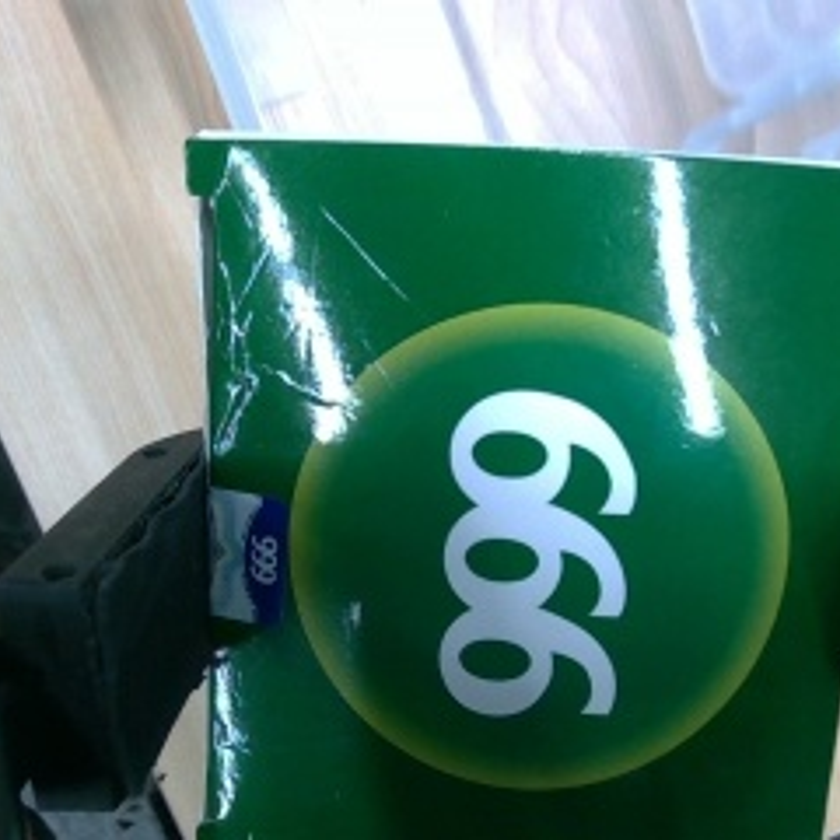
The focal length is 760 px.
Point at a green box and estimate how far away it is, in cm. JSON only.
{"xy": [551, 341], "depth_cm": 7.9}
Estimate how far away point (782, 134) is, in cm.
29.7
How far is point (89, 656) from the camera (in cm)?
6.3
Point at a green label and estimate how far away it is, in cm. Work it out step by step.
Location: (540, 502)
Endpoints: (302, 546), (785, 546)
Apparent size = 785 - 302 = 483 px
Physical size ≈ 5.3 cm
Distance = focal length × physical size / apparent size = 760 × 5.3 / 483 = 8.3 cm
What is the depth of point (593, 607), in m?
0.083
